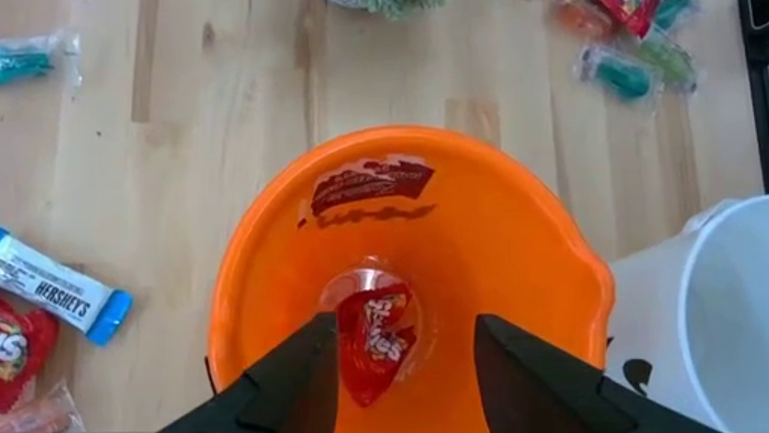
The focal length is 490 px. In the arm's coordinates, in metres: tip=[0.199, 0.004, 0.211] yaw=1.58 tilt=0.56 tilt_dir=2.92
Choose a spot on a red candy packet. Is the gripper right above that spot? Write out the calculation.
Red candy packet: at (376, 329)
Going straight down, the gripper lands at: (334, 342)
Error right in the picture ≈ 0.025 m
Error up in the picture ≈ 0.008 m
Picture right, in the arm's axes = (cos(yaw), sin(yaw)) = (cos(1.58), sin(1.58)) = (-0.009, 1.000)
Picture up, in the arm's axes = (-sin(yaw), cos(yaw)) = (-1.000, -0.009)
Move = error right × picture right + error up × picture up = 0.025 × (-0.009, 1.000) + 0.008 × (-1.000, -0.009) = (-0.008, 0.025) m
Target = tip + move = (0.199, 0.004) + (-0.008, 0.025) = (0.191, 0.029) m
Distance to move = √((-0.008)² + 0.025²) = 0.026 m
Lined up (within 0.02 m)? 0.026 ≥ 0.02, so no
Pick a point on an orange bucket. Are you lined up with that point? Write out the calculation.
Orange bucket: at (406, 196)
Going straight down, the gripper lands at: (334, 342)
Error right in the picture ≈ 0.032 m
Error up in the picture ≈ 0.077 m
Picture right, in the arm's axes = (cos(yaw), sin(yaw)) = (cos(1.58), sin(1.58)) = (-0.009, 1.000)
Picture up, in the arm's axes = (-sin(yaw), cos(yaw)) = (-1.000, -0.009)
Move = error right × picture right + error up × picture up = 0.032 × (-0.009, 1.000) + 0.077 × (-1.000, -0.009) = (-0.077, 0.031) m
Target = tip + move = (0.199, 0.004) + (-0.077, 0.031) = (0.122, 0.035) m
Distance to move = √((-0.077)² + 0.031²) = 0.083 m
Lined up (within 0.02 m)? 0.083 ≥ 0.02, so no
